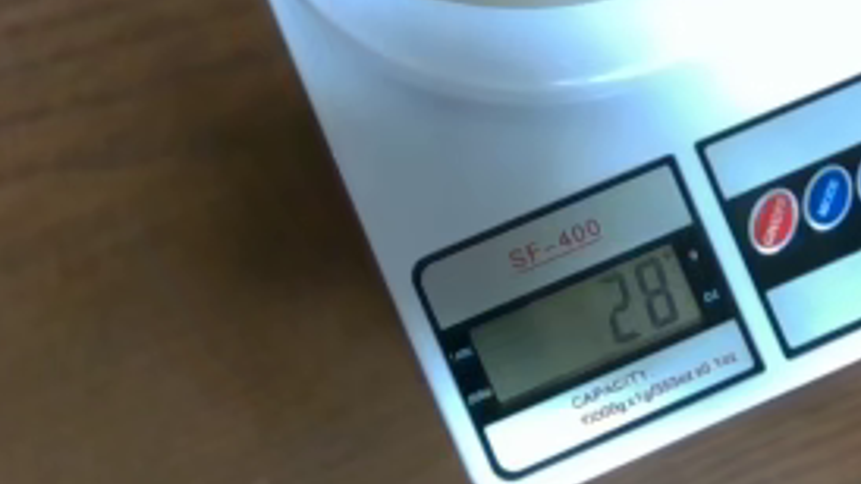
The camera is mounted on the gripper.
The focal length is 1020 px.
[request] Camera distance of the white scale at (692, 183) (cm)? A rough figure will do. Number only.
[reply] 24
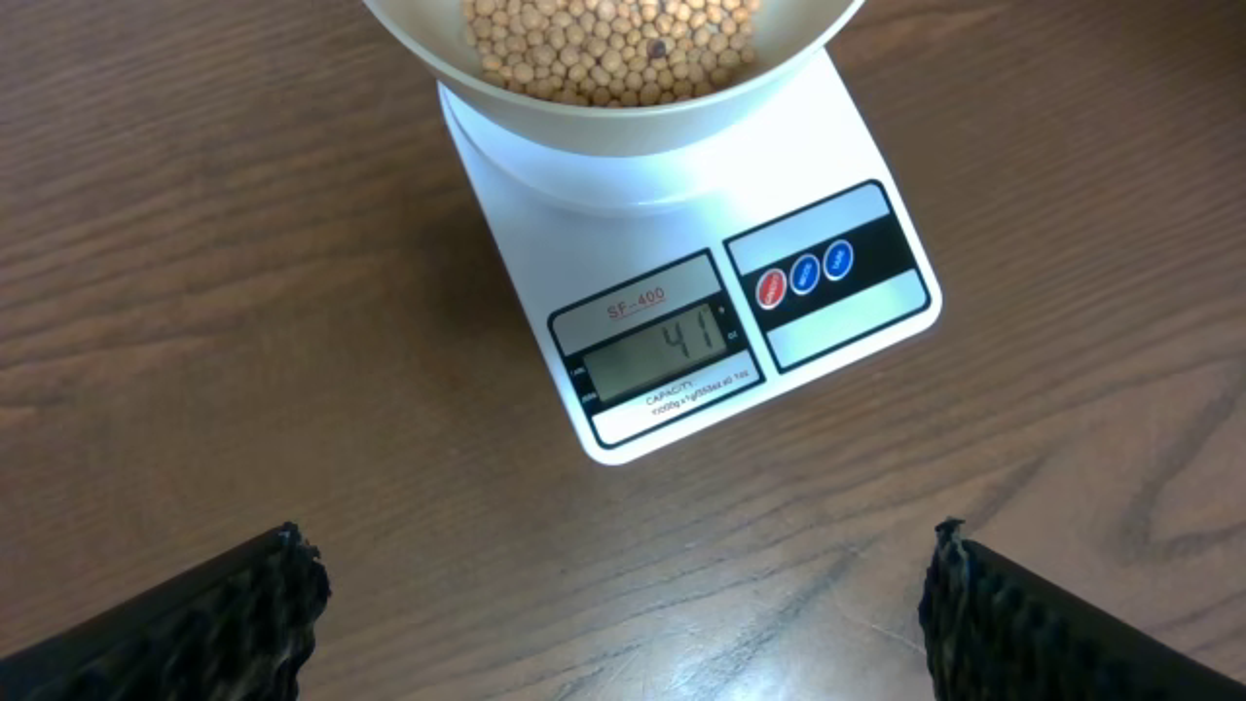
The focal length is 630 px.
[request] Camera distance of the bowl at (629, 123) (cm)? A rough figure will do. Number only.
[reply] 17
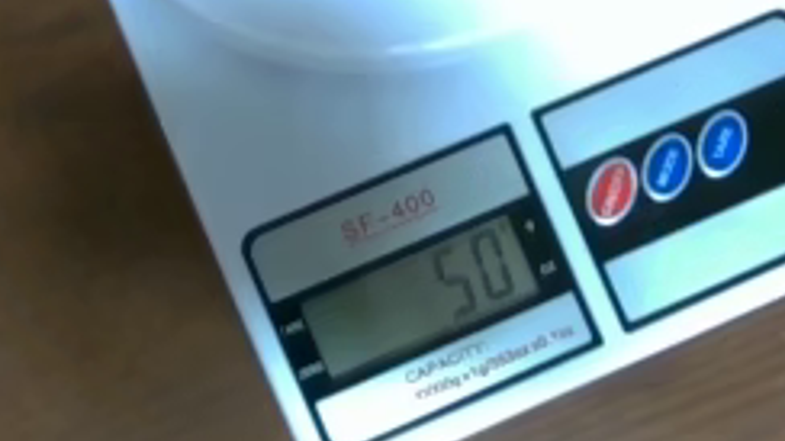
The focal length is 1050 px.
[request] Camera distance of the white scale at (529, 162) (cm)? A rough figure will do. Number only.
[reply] 24
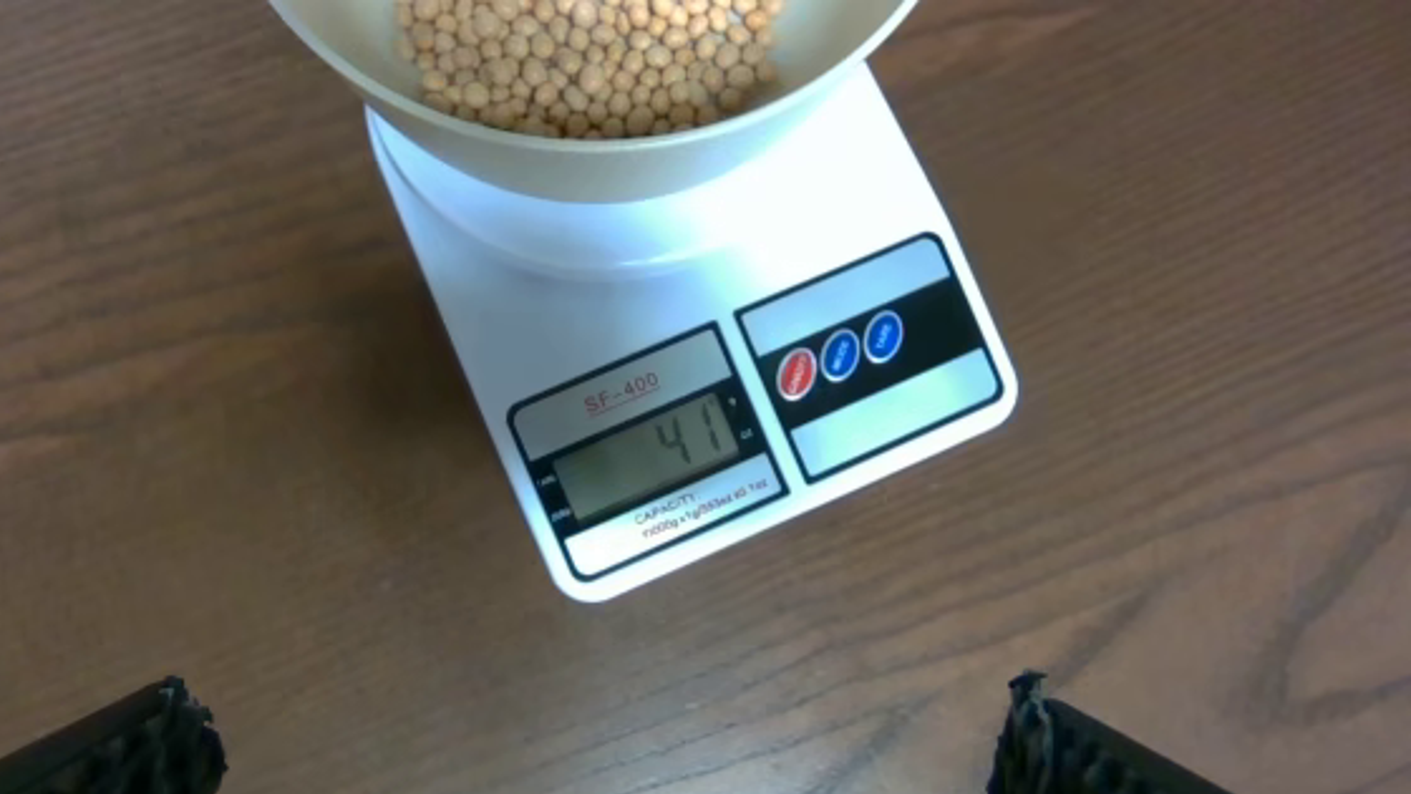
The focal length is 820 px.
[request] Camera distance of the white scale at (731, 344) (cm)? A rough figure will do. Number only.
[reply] 24
